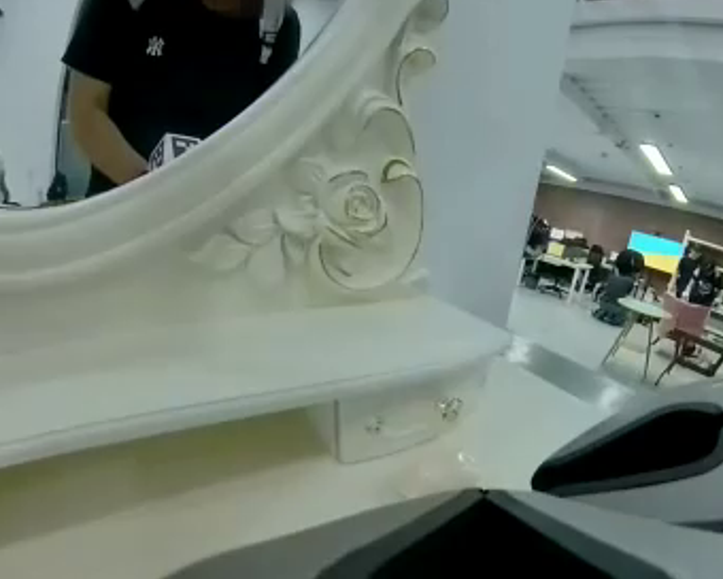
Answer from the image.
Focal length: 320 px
(1) Of the spot at pixel (x=594, y=39) and the spot at pixel (x=436, y=137), which sits deeper in the scene?
Solution: the spot at pixel (x=594, y=39)
(2) What's the distance from my viewpoint to the spot at pixel (x=677, y=81)? Round it.
Solution: 145 centimeters
(3) Need to know how much deeper the spot at pixel (x=522, y=167) is than the spot at pixel (x=286, y=405). Round it.
Solution: 29 centimeters
(4) Is it more than 49 centimeters from the camera to the spot at pixel (x=392, y=41)? Answer yes or no.
Solution: no
(5) Looking at this photo, what's the depth of the spot at pixel (x=505, y=256)? Round it.
Solution: 52 centimeters
(6) Can you measure the spot at pixel (x=677, y=81) to the spot at pixel (x=286, y=405)? Round it.
Solution: 311 centimeters
